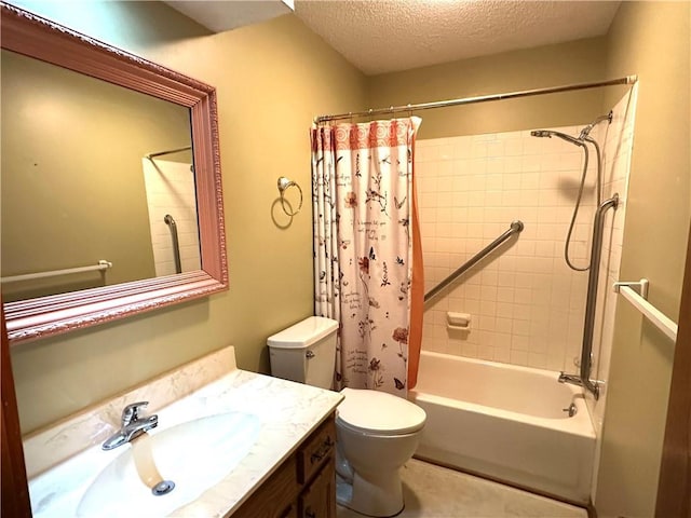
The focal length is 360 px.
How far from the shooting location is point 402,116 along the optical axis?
2.54 meters

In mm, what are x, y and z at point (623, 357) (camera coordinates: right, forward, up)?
(1081, 1406, -384)

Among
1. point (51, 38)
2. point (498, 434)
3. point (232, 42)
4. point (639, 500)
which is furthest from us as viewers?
point (498, 434)

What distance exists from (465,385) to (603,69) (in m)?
2.12

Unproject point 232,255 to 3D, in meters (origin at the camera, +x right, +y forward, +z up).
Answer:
(-0.46, 1.49, 0.02)

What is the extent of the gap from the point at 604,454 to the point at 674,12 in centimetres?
169

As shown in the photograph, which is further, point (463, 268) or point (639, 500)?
point (463, 268)

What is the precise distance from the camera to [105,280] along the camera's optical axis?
1039 mm

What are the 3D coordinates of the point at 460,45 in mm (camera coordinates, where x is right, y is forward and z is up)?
(683, 2148, 1267)

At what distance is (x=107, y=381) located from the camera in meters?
1.06

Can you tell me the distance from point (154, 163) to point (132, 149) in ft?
0.26

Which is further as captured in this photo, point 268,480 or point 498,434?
point 498,434

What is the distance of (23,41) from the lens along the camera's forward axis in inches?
33.0

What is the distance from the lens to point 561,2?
173 centimetres

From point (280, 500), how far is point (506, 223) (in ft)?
6.75

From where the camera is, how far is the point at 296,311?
6.31ft

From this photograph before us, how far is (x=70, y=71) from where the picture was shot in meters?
0.94

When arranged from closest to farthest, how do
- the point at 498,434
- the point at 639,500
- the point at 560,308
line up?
the point at 639,500 → the point at 498,434 → the point at 560,308

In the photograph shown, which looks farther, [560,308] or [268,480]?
[560,308]

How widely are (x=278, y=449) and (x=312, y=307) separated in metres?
1.14

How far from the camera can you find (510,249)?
93.5 inches

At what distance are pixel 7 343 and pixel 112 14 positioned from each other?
102cm

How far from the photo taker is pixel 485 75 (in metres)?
2.30
